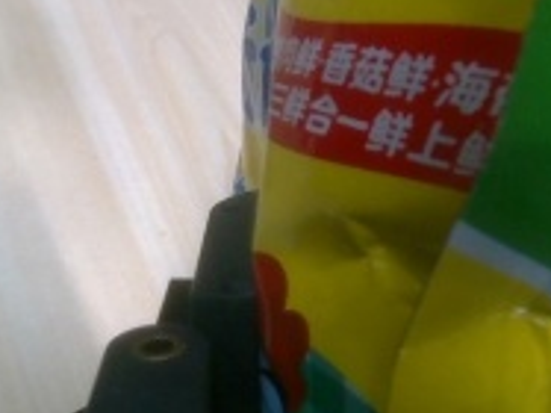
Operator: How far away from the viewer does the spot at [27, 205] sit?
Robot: 0.208 m
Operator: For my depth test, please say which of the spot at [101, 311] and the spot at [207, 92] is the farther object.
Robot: The spot at [207, 92]
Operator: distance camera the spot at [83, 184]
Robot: 0.228 m
